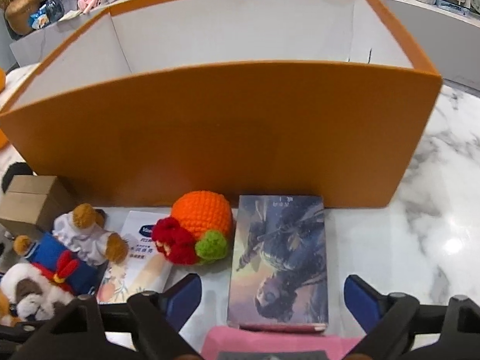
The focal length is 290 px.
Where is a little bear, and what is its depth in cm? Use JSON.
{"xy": [86, 232], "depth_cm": 15.7}
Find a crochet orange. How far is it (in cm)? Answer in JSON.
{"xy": [197, 228], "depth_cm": 16.0}
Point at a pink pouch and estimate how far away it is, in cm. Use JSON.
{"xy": [278, 342], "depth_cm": 14.0}
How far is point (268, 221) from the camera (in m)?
0.17
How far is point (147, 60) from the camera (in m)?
0.28
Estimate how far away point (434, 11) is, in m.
0.87
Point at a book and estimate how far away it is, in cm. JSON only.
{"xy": [280, 259], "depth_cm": 16.1}
